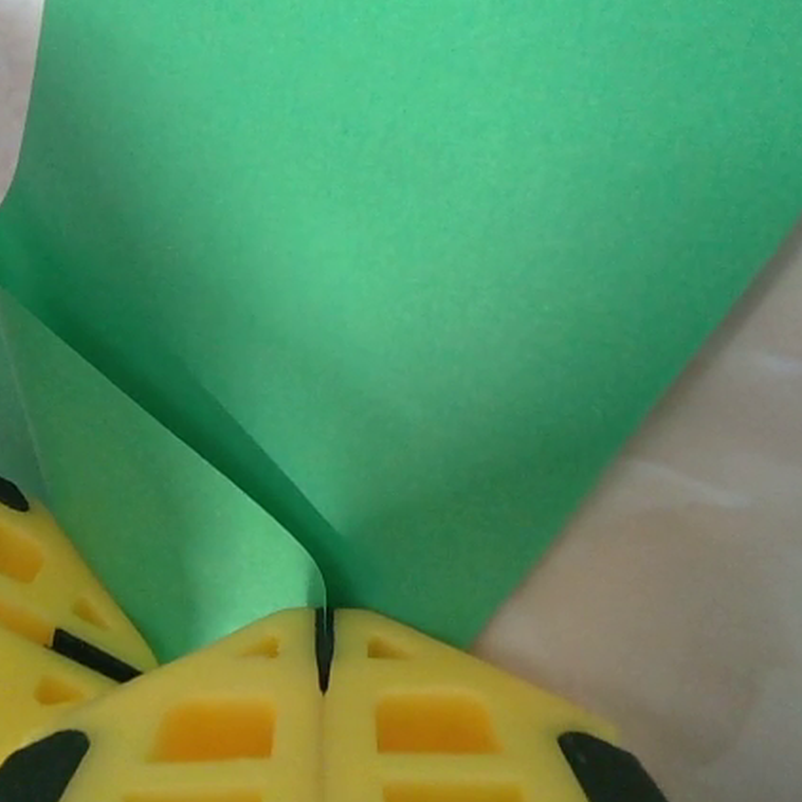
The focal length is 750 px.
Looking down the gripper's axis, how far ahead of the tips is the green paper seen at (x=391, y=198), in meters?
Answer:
Looks like 0.009 m.
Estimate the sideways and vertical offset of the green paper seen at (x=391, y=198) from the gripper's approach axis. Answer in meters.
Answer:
Shift 0.007 m to the right and 0.054 m up.
